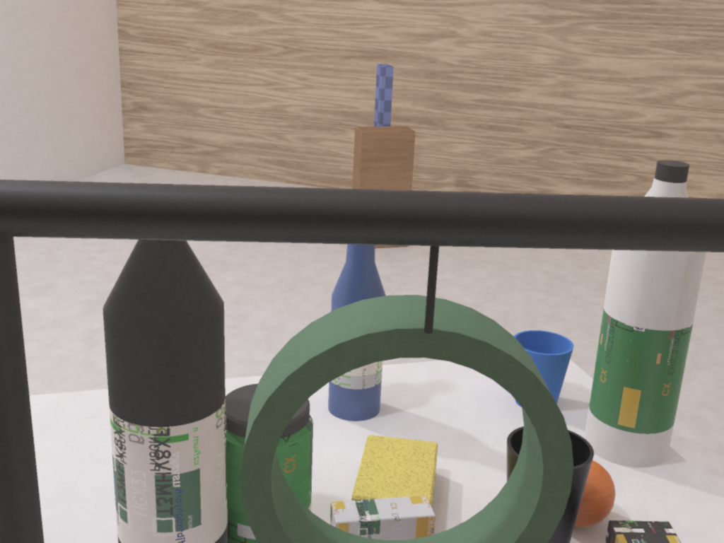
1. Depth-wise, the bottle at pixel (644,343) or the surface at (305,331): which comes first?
The surface at (305,331).
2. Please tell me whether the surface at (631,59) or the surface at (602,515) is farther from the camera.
The surface at (631,59).
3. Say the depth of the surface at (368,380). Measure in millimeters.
929 millimetres.
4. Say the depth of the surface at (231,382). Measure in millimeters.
1018 millimetres.
